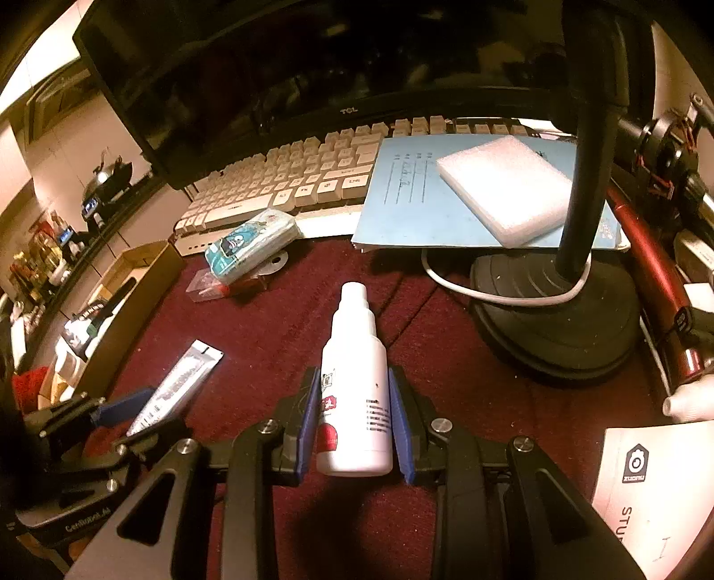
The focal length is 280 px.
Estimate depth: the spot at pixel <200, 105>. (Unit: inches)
I'd estimate 10.0 in.
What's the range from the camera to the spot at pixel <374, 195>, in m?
0.181 m.
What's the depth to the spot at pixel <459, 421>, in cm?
That's 10.4 cm.
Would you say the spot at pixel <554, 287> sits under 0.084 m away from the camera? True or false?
false
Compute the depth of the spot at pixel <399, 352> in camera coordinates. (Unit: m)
Estimated at 0.136 m.
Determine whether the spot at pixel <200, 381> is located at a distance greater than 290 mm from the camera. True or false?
false
